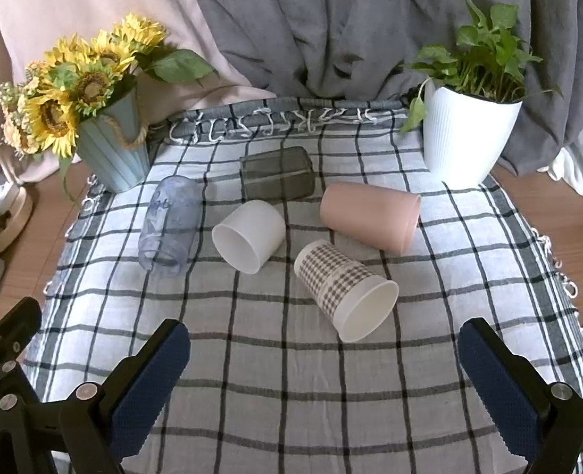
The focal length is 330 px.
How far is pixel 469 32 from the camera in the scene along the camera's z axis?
27.9cm

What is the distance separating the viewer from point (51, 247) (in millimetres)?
451

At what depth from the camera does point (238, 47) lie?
51.7cm

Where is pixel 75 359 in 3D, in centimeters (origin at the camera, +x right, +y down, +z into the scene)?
(-26.8, 14.9, 31.8)

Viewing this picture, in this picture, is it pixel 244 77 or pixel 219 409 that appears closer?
pixel 219 409

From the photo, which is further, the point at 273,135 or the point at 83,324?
the point at 273,135

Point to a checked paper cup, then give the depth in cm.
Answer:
(346,289), 28.1 cm

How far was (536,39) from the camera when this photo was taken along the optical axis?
30.7 centimetres

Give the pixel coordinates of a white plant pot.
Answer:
(468, 138)

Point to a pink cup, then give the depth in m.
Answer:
(368,214), 0.346 m

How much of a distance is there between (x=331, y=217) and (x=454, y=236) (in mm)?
160

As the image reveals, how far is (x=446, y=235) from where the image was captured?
383mm

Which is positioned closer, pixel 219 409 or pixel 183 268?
pixel 219 409

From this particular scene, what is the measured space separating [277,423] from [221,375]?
0.244ft

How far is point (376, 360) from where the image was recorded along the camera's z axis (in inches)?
11.62

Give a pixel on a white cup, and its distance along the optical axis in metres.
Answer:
(249,236), 0.335 metres

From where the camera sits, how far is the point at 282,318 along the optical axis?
0.337 m

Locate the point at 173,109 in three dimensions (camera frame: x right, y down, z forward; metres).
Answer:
(-0.225, -0.232, 0.551)

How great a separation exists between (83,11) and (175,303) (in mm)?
508

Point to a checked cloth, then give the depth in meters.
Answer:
(297, 393), 0.284 meters

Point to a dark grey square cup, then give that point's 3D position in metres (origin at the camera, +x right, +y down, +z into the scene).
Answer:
[276,177], at (-0.019, -0.075, 0.413)

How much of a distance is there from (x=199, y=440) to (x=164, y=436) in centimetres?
3.9

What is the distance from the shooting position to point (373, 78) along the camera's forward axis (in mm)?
475
